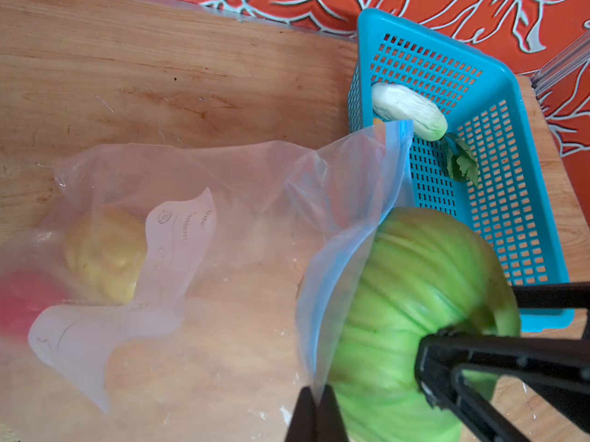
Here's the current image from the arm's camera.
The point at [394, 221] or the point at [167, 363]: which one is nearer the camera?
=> The point at [394, 221]
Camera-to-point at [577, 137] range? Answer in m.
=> 0.641 m
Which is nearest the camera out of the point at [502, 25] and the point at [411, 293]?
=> The point at [411, 293]
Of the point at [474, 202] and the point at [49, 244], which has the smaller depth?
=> The point at [49, 244]
